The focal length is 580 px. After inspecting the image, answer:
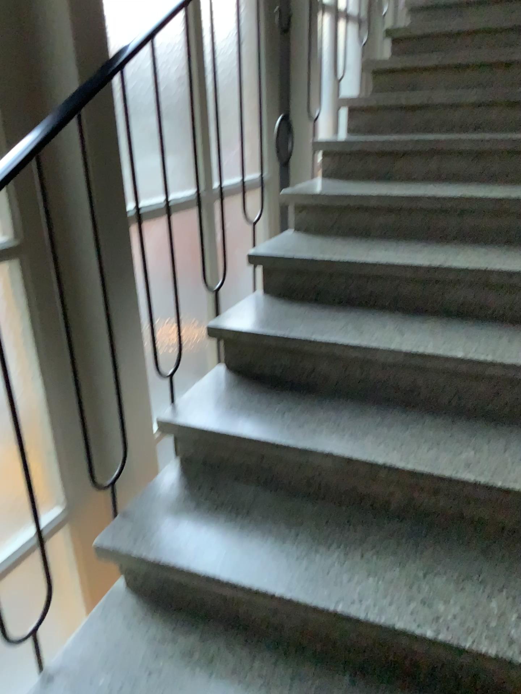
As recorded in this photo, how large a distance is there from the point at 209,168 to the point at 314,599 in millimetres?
1817

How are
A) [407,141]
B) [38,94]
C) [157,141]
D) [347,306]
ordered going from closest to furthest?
[38,94] → [347,306] → [157,141] → [407,141]

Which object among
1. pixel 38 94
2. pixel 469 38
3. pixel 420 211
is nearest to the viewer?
pixel 38 94

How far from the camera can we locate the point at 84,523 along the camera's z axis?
2031mm

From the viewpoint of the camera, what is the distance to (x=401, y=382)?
160 cm

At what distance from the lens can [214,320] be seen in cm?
187

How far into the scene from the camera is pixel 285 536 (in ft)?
4.47

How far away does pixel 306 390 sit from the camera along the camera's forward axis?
5.62 ft

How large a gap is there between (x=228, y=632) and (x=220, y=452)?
0.43m

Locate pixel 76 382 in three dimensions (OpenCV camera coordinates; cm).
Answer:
(-57, 13, 179)

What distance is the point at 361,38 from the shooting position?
2.91m

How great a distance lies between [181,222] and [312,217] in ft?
1.87

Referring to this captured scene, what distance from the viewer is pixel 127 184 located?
1.71 metres

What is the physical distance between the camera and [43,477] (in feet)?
6.04

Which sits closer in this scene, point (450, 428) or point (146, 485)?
point (450, 428)

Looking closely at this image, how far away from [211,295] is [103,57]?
121cm

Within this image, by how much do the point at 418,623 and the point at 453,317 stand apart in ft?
3.11

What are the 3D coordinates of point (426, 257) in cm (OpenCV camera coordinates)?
(55, -27, 189)

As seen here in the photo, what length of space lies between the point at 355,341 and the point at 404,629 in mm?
775

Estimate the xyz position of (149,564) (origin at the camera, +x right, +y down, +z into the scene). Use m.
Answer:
(-0.25, 0.51, 1.31)

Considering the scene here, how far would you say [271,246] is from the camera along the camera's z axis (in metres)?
2.14

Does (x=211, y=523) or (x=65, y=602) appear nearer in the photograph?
(x=211, y=523)

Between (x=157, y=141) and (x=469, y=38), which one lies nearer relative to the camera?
(x=157, y=141)
